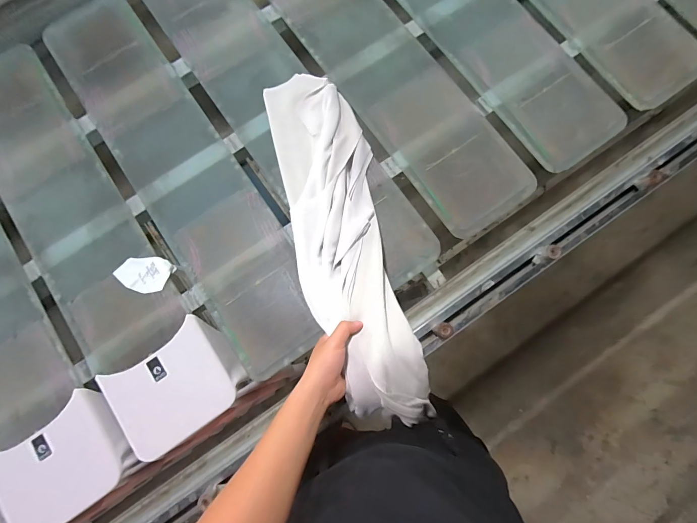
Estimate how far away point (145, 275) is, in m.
0.63
